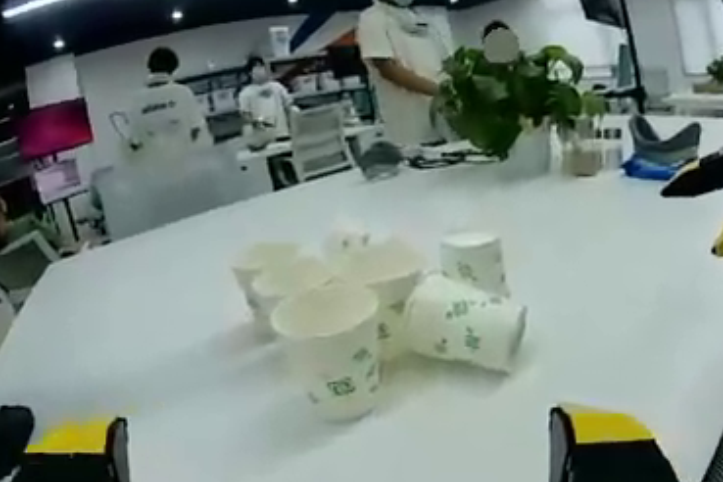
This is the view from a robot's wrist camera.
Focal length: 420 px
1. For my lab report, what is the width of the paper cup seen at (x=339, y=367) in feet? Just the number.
0.2
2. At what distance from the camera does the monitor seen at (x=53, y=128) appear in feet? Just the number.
9.6
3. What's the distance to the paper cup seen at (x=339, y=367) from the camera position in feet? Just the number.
0.9
